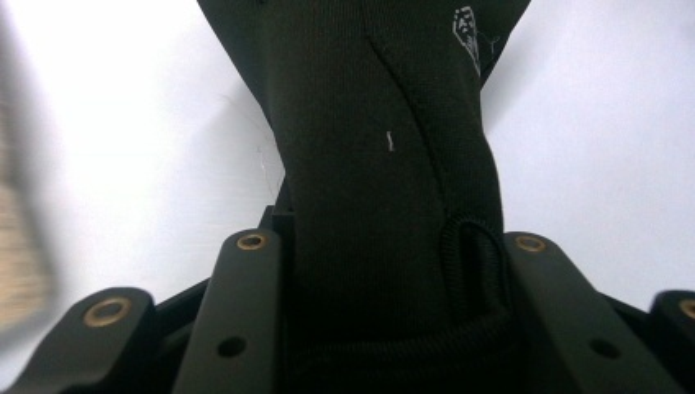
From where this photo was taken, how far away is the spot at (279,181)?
Maybe 15.1 cm.
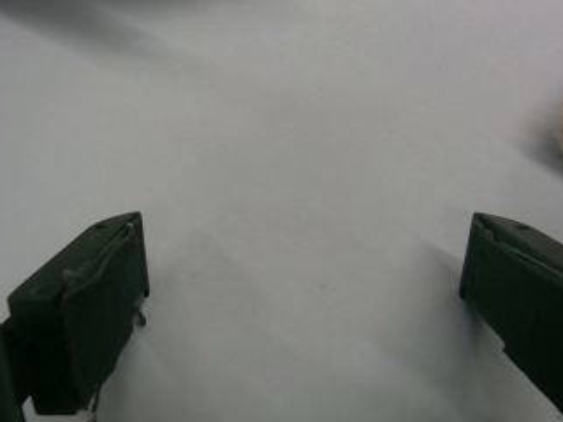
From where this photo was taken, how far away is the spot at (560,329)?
Maybe 6.5 cm.
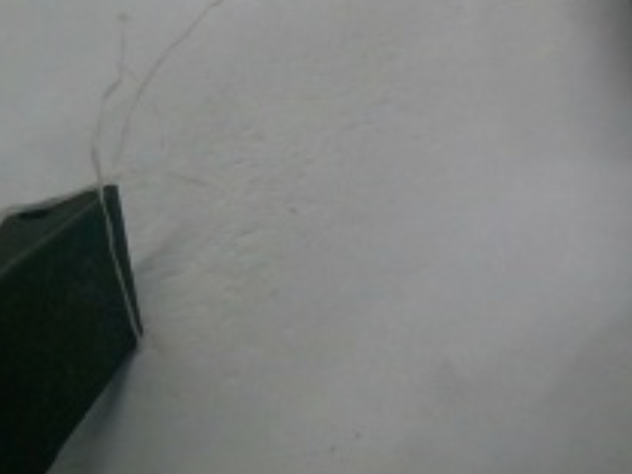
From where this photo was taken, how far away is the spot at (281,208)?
Maybe 10.6 cm.
